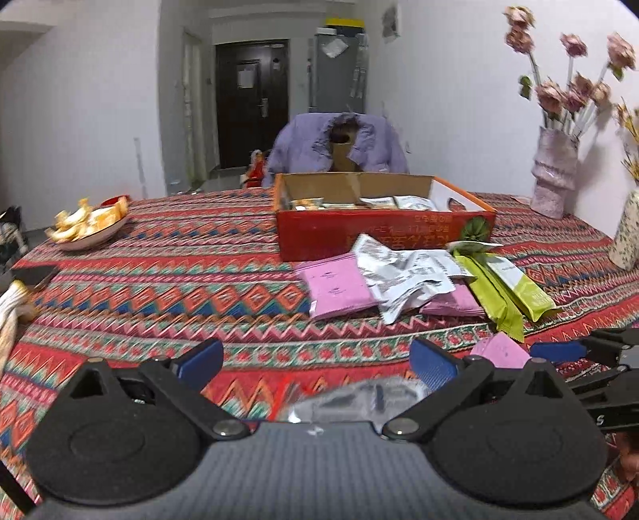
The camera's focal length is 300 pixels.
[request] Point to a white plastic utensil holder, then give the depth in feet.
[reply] I can't find the white plastic utensil holder in this picture.
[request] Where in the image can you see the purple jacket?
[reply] (307, 148)
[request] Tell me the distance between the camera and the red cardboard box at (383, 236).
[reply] 1.3 feet
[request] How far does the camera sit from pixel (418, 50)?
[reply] 4.7 feet
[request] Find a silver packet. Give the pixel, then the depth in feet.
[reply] (360, 400), 0.6 feet
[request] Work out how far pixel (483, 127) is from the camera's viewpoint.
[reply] 3.4 feet
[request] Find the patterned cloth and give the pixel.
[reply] (180, 288)
